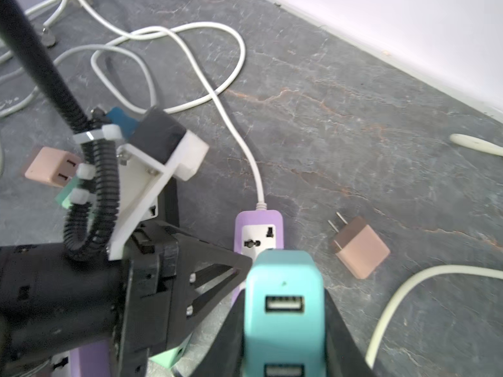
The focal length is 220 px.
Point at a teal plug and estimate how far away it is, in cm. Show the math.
Position in the image: (285, 301)
Edge pixels: (244, 313), (324, 313)
Apparent size = 324 - 244 = 80 px
Actual size ~ 2.5 cm
Distance = focal length * actual size / apparent size = 220 * 2.5 / 80 = 6.9 cm
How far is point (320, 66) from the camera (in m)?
0.339
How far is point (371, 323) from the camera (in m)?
0.212
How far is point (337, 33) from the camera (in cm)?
36.1
